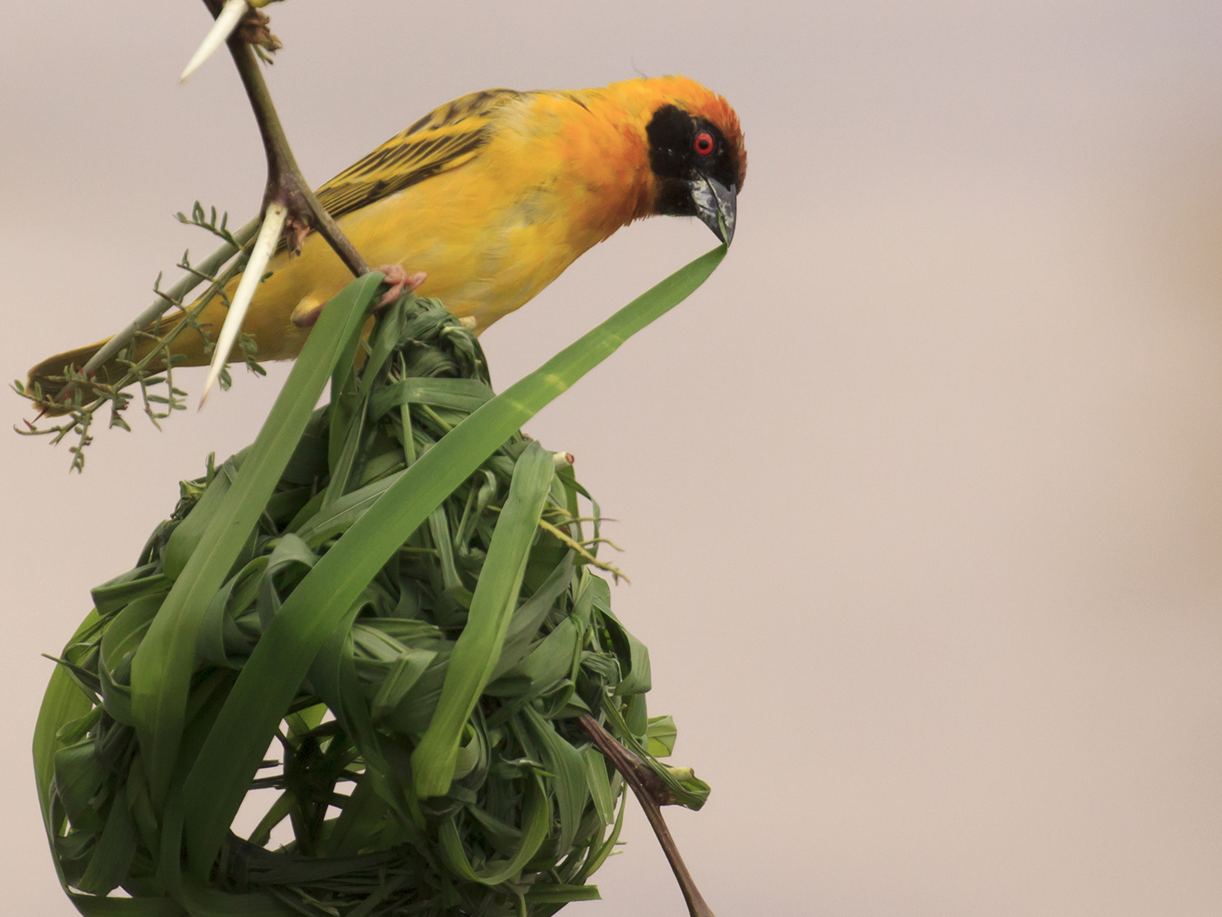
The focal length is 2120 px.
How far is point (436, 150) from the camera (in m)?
0.424
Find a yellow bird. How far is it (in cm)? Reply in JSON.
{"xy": [492, 200], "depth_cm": 41.8}
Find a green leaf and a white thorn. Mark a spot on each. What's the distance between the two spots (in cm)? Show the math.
Green leaf: pixel (371, 553), depth ≈ 34.2 cm
White thorn: pixel (245, 291), depth ≈ 34.1 cm
Gap across the image ≈ 4.7 cm
Depth gap = 34.2 - 34.1 = 0.1 cm
Straight-line distance = √(gap across the image² + depth gap²) = √(4.7² + 0.1²) = 4.7 cm
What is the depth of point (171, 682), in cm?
34.6
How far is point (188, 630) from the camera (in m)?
0.345
